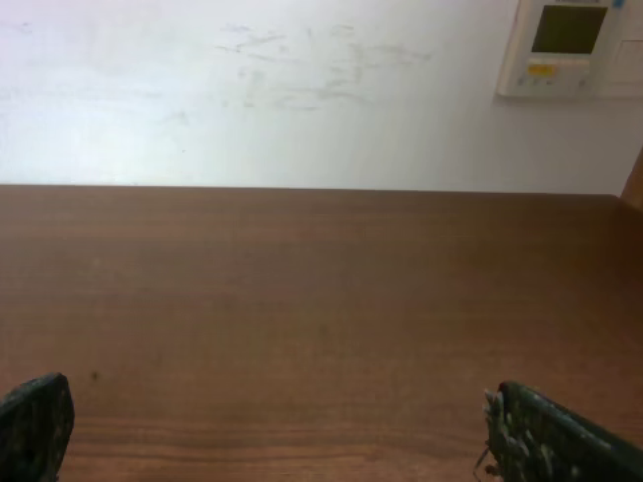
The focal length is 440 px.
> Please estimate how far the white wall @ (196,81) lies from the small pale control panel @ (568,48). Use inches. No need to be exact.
19
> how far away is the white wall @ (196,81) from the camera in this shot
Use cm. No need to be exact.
54
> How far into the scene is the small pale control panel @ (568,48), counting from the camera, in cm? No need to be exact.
57
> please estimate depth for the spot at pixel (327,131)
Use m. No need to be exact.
0.59
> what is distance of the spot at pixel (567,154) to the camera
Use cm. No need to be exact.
66
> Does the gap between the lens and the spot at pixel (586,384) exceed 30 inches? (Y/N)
N
